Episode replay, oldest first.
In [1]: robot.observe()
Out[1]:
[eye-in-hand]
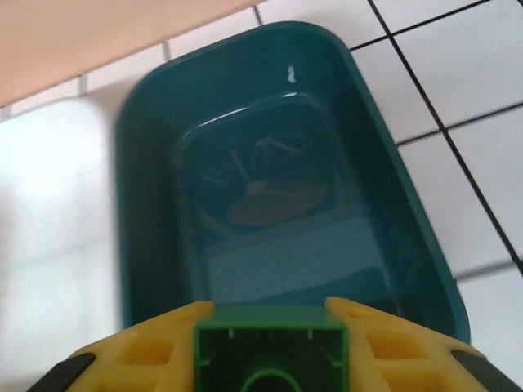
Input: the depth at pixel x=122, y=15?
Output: 30.2 centimeters
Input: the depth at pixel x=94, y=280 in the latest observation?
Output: 25.6 centimeters
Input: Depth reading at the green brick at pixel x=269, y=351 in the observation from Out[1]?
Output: 7.7 centimeters
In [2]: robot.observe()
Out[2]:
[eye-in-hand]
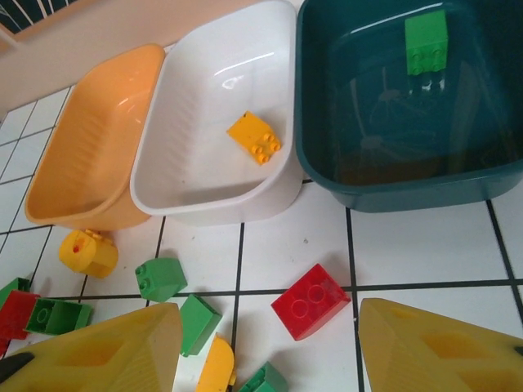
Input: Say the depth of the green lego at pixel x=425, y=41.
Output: 27.1 centimeters
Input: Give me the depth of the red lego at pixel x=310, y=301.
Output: 23.0 centimeters
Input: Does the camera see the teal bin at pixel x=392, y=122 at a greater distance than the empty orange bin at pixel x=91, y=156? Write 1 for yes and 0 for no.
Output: 0
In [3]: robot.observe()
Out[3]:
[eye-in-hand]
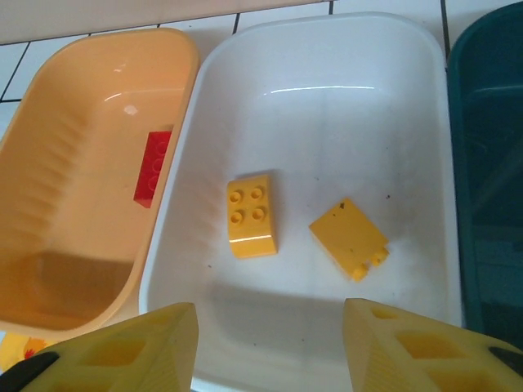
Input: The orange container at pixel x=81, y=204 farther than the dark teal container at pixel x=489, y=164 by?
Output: 7.6 centimeters
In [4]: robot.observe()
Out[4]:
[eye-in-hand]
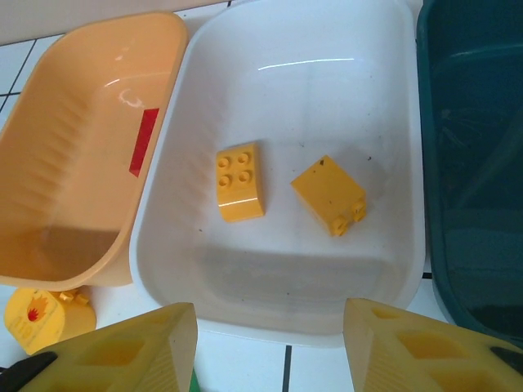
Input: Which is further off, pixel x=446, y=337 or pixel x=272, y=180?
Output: Pixel x=272, y=180
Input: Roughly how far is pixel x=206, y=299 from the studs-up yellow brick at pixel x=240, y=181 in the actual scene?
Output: 8.9 centimeters
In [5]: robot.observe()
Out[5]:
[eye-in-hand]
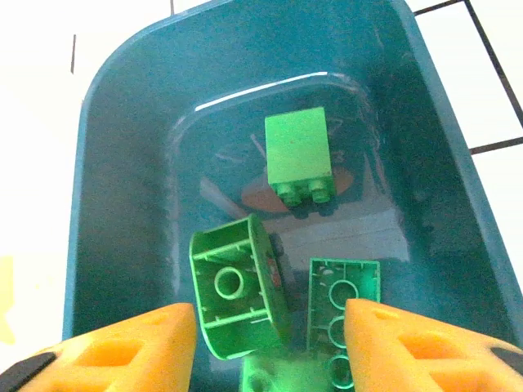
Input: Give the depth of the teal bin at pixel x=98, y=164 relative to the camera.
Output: 16.5 centimeters
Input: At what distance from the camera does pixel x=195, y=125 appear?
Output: 21.9 centimeters
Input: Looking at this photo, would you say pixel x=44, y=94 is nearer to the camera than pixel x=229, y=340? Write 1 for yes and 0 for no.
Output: 0
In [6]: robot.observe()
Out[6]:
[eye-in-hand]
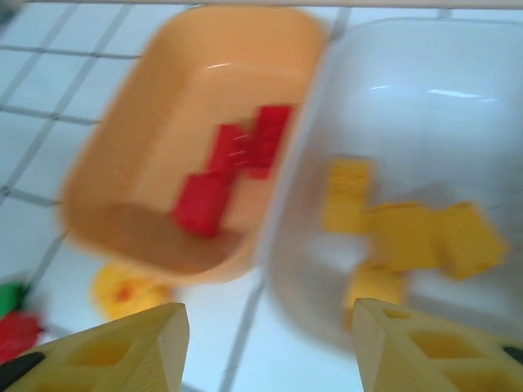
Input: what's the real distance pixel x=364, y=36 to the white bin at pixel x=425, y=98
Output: 7.8 centimeters
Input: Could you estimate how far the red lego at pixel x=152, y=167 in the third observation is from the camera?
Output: 25.9 centimeters
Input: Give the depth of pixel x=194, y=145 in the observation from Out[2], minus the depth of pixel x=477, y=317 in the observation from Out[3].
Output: 24.3 centimeters
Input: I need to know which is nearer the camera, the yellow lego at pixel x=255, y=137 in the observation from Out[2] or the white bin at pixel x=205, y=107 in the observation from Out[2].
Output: The yellow lego
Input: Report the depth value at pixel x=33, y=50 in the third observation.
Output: 41.9 centimeters
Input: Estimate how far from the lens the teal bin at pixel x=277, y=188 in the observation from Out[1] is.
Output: 24.4 centimeters
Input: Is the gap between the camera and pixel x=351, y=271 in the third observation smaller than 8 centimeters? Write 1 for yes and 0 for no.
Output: 0
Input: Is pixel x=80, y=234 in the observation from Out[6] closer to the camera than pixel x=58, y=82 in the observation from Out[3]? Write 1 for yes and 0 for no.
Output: 1
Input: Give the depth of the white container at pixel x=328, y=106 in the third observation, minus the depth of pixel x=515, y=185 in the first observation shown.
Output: 6.2 centimeters
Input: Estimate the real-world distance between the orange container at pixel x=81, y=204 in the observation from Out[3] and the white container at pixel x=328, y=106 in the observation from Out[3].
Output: 23.9 centimeters
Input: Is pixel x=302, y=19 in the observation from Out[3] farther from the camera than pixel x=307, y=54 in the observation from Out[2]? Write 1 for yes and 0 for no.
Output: 0
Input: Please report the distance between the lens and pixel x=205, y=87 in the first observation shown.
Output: 24.7 centimeters
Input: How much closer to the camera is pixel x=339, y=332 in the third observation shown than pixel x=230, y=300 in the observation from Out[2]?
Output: 7.4 centimeters
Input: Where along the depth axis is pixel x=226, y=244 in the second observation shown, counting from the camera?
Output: 30.8 centimeters
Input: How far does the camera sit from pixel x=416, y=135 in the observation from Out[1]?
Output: 23.7 centimeters
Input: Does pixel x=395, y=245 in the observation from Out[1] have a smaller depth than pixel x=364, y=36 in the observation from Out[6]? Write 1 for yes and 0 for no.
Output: 1
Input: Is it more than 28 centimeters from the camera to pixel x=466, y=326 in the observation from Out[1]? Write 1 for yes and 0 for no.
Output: 0
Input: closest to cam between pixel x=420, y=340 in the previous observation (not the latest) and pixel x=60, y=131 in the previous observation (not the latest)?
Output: Pixel x=420, y=340 in the previous observation (not the latest)
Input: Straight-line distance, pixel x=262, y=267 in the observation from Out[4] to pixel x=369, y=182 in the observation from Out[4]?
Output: 9.9 centimeters
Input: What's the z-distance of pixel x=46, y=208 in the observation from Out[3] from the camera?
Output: 29.2 centimeters
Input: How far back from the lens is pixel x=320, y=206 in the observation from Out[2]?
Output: 28.4 centimeters
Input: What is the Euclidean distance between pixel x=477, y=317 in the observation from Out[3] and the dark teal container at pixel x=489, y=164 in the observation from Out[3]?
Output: 13.0 centimeters
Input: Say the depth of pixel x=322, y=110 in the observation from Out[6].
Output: 23.9 centimeters
